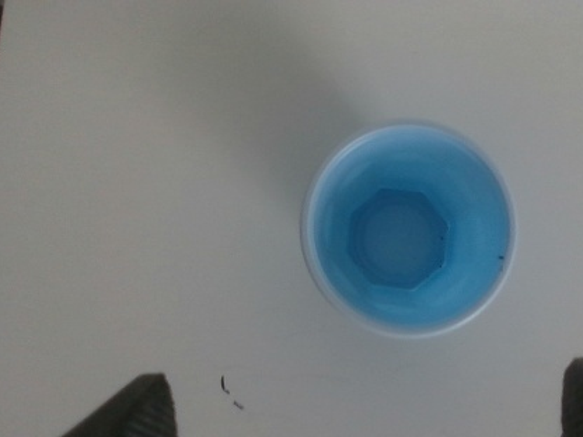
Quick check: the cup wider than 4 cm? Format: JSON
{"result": true}
